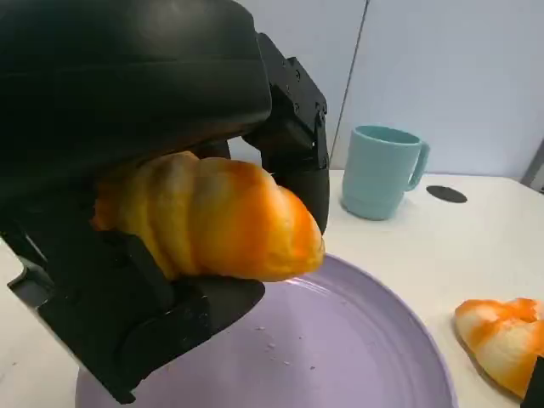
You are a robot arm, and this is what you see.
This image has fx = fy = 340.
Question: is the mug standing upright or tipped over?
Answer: the mug is standing upright.

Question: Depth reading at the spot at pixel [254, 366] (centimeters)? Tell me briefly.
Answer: Close to 20.5 cm.

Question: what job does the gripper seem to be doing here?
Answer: moving bread to or from a plate

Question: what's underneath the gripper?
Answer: a light purple plate is underneath the gripper.

